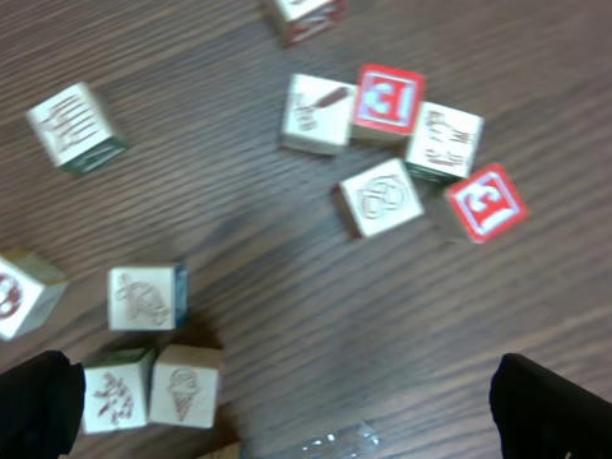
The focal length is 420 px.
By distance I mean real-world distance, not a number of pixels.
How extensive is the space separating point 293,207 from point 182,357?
96 millimetres

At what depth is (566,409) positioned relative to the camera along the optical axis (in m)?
0.07

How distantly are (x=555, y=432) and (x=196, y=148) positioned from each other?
0.19 metres

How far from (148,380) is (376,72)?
18.5cm

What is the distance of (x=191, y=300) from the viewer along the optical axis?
22.0cm

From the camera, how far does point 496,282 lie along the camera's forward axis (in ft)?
0.77

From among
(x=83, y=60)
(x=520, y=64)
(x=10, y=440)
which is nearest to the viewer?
(x=10, y=440)

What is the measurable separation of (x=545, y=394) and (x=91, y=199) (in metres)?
0.21

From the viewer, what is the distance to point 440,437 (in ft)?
0.76

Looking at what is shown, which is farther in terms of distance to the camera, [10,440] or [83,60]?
[83,60]

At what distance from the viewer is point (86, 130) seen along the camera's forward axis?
18.5 cm

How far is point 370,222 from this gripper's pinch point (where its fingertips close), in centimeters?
11.6

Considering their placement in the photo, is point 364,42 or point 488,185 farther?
point 364,42

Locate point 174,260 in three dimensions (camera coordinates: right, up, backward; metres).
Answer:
(-0.071, -0.017, -0.219)

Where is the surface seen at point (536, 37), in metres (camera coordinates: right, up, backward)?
(0.125, 0.105, -0.235)

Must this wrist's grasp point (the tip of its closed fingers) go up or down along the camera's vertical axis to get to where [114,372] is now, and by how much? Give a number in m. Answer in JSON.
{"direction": "down", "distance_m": 0.034}

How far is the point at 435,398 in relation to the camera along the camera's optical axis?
9.14 inches

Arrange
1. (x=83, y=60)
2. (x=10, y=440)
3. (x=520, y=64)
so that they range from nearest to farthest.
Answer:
(x=10, y=440) < (x=83, y=60) < (x=520, y=64)

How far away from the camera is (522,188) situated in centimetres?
23.5

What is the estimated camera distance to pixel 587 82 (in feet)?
0.78

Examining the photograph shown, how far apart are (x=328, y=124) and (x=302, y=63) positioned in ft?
0.17

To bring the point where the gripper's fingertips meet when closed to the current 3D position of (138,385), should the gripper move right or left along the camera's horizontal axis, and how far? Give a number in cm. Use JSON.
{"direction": "left", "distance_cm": 7.0}

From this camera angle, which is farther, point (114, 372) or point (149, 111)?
point (149, 111)

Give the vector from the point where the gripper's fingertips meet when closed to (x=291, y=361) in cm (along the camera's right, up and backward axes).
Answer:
(0.0, -3.8, -13.0)

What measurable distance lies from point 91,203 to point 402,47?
0.618 feet

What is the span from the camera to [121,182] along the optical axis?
216mm

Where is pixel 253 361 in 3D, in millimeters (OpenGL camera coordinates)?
(-29, -72, -223)
